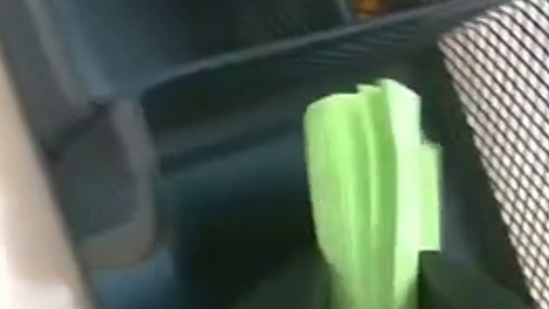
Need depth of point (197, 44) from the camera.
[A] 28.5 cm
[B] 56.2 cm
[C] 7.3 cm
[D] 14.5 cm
D

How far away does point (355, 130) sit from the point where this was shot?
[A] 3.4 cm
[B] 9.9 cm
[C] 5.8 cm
B

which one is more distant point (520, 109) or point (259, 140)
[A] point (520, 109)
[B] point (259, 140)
A

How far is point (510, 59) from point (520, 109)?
1.4 cm.

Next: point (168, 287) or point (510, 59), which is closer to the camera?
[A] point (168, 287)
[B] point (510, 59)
A

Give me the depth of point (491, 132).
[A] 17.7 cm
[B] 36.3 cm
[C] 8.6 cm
A

